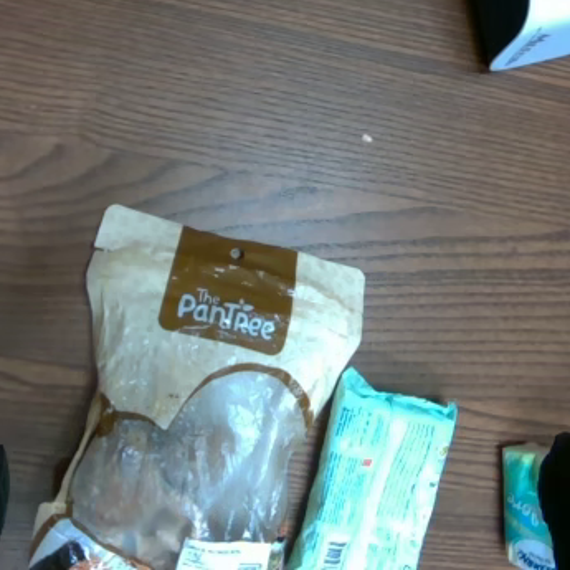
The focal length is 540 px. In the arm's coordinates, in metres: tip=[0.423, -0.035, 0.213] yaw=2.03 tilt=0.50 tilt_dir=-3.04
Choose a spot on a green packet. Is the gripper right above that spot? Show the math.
Green packet: at (374, 494)
Where the gripper would land: (186, 342)
Gap right in the picture ≈ 0.110 m
Gap up in the picture ≈ -0.090 m
Picture right, in the arm's axes = (cos(yaw), sin(yaw)) = (cos(2.03), sin(2.03)) = (-0.443, 0.896)
Picture up, in the arm's axes = (-sin(yaw), cos(yaw)) = (-0.896, -0.443)
Move = gap right * picture right + gap up * picture up = 0.110 * (-0.443, 0.896) + (-0.090) * (-0.896, -0.443) = (0.032, 0.138) m
Goal = tip + move = (0.423, -0.035) + (0.032, 0.138) = (0.455, 0.103) m
Length of the move = sqrt(0.032^2 + 0.138^2) = 0.142 m
Lined up (within 0.02 m)? 0.142 >= 0.02, so no
